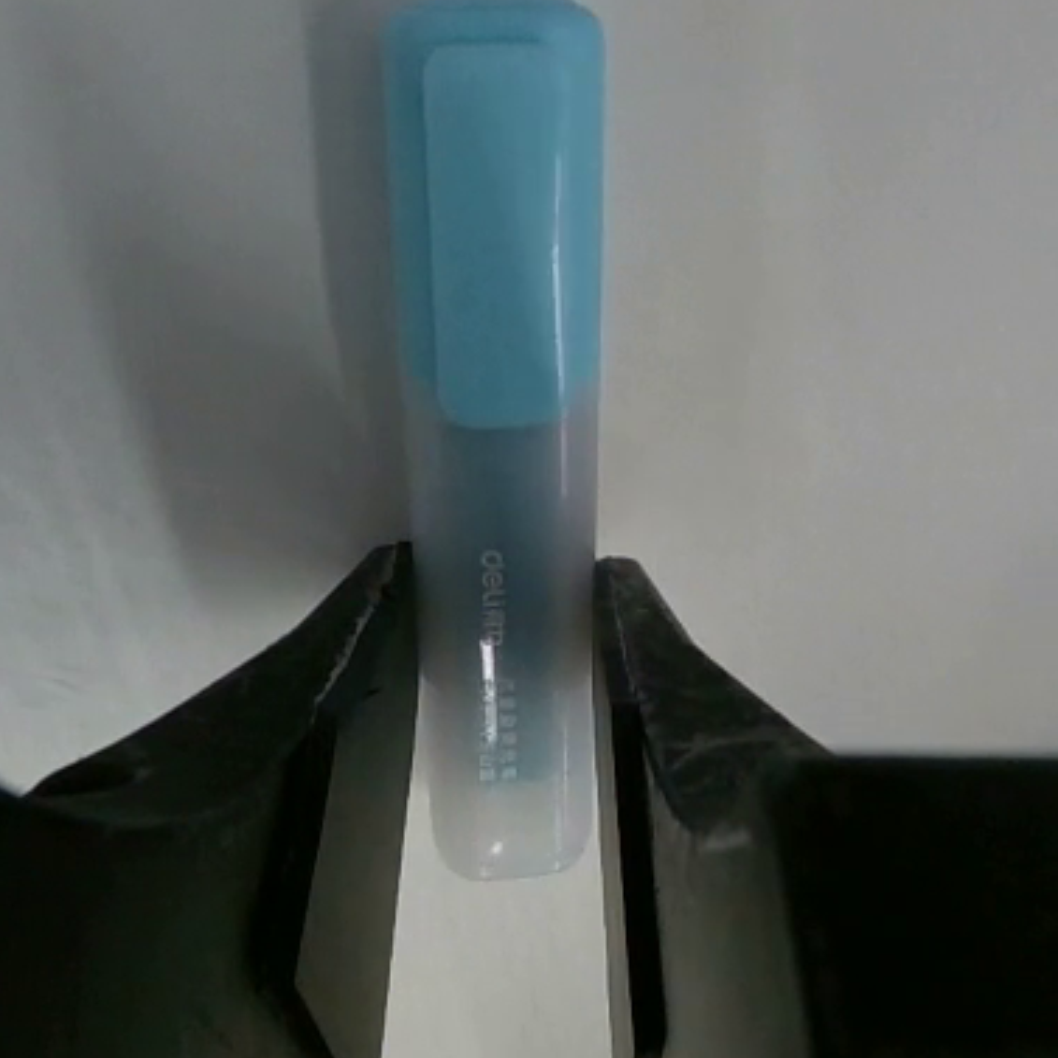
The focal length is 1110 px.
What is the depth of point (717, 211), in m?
0.144
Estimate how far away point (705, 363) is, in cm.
15.4
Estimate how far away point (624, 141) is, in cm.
13.6
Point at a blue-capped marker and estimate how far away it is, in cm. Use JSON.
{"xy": [492, 77], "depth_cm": 10.9}
